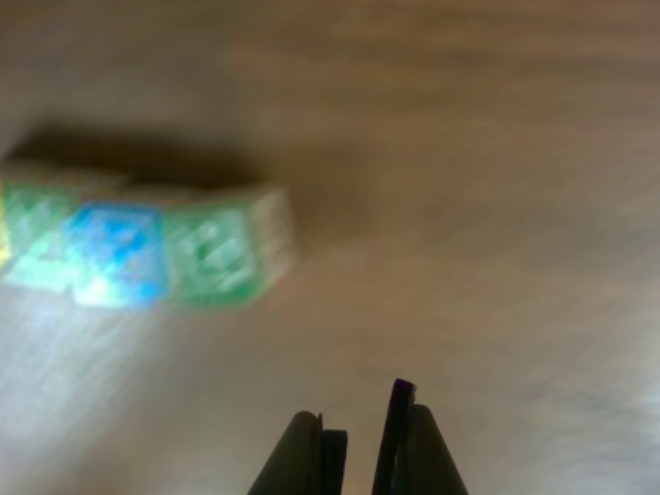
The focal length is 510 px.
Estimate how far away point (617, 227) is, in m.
0.15
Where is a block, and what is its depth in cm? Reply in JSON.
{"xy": [230, 241], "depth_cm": 15.3}
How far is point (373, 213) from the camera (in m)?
0.17
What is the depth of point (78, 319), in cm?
22.0
